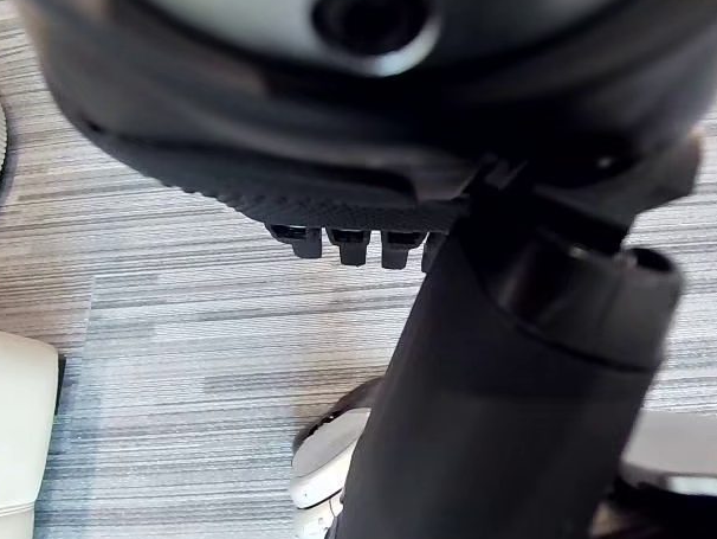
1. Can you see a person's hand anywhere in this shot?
No, no hand is visible.
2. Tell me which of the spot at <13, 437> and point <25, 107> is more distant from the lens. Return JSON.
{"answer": "point <25, 107>"}
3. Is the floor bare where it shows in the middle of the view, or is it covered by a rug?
It looks bare, with only its streaky striped surface showing there.
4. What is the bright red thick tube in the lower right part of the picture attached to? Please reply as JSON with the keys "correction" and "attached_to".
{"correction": "The thick tube is black, not bright red.", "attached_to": "the dark rounded device at the top of the view"}
